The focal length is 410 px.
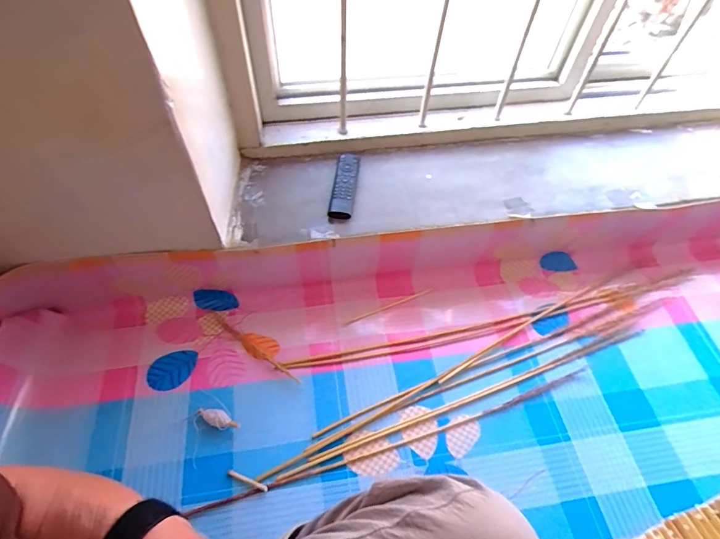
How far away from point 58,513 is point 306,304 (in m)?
0.592

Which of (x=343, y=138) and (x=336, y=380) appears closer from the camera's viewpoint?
(x=336, y=380)

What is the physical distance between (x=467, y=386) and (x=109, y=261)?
669 mm

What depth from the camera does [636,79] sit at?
32.93 inches

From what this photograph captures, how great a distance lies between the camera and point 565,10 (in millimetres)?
782

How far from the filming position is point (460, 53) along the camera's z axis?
2.459 ft

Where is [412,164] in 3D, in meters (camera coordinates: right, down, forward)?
(0.106, -0.213, 0.842)

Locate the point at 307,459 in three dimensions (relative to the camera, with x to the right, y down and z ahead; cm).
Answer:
(-8.5, 30.7, 66.7)

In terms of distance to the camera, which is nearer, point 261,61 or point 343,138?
point 261,61

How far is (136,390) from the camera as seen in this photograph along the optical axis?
2.403 feet

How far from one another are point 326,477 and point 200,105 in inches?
25.71

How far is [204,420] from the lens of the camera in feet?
2.275

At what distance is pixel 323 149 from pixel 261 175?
0.138 meters

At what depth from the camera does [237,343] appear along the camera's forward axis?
0.784m

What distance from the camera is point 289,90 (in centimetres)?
83.4

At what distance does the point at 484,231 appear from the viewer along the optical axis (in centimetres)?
77.7

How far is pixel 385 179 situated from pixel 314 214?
16.4 centimetres

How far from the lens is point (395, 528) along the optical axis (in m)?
0.307

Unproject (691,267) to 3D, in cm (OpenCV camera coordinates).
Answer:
(69.9, -0.5, 87.0)

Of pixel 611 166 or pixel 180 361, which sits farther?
pixel 611 166

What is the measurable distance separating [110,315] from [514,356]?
2.615ft
